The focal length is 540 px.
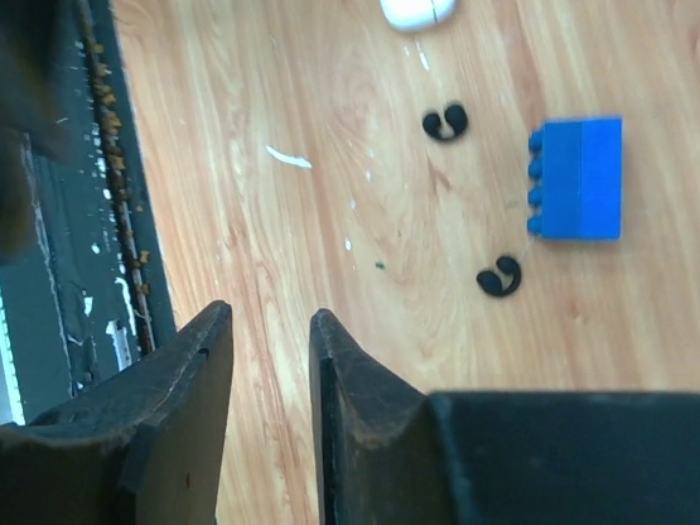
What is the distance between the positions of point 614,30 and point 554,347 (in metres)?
0.19

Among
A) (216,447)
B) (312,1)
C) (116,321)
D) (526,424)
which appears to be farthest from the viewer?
(116,321)

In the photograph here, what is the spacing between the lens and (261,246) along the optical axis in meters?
0.37

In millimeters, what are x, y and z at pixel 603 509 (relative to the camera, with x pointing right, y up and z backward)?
(14, -14, -32)

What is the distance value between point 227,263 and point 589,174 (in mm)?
231

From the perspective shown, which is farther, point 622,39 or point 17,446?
point 622,39

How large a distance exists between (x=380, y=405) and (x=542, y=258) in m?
0.28

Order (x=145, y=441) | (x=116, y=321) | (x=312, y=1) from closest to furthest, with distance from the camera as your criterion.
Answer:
(x=145, y=441) < (x=312, y=1) < (x=116, y=321)

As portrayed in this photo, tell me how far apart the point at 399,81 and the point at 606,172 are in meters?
0.13

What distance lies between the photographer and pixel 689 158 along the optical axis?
32.1cm

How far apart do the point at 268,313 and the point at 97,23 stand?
0.26m

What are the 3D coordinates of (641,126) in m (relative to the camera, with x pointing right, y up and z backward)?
(0.165, 0.078, -0.326)

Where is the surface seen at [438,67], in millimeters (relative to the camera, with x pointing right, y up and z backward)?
(55, 123, -346)

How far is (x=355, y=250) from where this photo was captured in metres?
0.36

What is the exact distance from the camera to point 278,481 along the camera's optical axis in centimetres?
37.1

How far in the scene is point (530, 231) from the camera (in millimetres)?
336

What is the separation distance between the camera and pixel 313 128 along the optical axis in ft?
1.19

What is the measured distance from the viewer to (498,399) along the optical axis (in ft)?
0.12

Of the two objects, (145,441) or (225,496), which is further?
(225,496)

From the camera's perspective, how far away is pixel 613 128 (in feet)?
0.98

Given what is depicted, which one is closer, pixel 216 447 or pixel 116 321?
pixel 216 447

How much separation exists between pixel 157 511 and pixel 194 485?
0.086ft

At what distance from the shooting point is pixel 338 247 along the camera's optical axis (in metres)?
0.36
